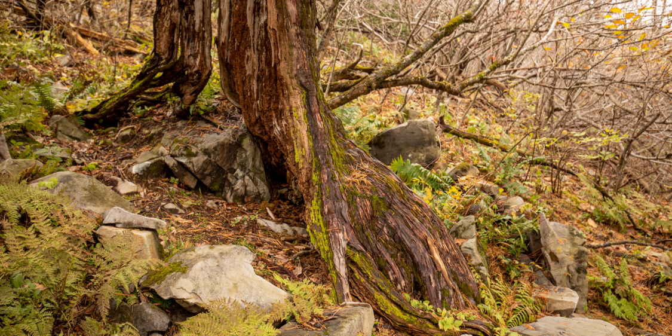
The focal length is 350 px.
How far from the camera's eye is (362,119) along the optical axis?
6508 millimetres

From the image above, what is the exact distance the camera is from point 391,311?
3.06 metres

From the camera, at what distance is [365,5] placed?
33.6 ft

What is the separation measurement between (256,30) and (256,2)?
0.89ft

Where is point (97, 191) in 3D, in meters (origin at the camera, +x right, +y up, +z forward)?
(-2.38, -0.23, 3.48)

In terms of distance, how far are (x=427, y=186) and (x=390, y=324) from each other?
2801mm

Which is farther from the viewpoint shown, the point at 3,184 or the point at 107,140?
the point at 107,140

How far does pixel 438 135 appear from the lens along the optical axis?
717 cm

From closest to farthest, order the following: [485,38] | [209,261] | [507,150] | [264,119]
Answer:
[209,261]
[264,119]
[507,150]
[485,38]

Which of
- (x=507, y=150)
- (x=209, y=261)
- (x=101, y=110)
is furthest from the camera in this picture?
(x=507, y=150)

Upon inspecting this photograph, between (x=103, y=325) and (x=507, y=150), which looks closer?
(x=103, y=325)

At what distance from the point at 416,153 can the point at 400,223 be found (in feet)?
8.86

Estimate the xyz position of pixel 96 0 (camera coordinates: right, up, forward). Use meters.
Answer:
(-6.19, 4.32, 9.02)

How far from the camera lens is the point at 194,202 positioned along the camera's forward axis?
13.7 ft

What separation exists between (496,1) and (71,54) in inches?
372

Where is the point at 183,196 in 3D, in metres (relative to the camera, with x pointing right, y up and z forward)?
(-1.85, -0.35, 4.22)

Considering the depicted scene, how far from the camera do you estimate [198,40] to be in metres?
4.78

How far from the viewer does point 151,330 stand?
8.07 feet

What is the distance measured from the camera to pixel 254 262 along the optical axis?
11.1 feet

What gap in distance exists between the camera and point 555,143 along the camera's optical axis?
710 cm

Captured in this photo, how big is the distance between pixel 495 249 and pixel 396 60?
6592 mm

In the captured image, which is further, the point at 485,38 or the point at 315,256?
the point at 485,38

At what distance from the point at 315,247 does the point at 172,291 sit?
1.26m
